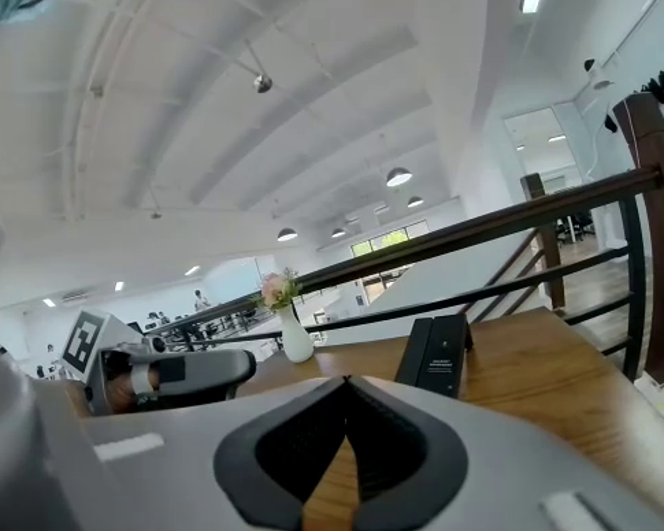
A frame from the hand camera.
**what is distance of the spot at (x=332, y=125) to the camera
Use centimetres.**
approx. 407.0 cm

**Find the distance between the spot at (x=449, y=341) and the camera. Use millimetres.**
approx. 438 mm

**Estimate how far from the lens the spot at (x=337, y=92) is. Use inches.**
approx. 127.6 in

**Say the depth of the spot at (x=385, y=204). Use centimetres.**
approx. 621.4 cm

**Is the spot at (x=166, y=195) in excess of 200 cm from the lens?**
yes

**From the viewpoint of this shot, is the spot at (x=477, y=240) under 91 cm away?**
yes

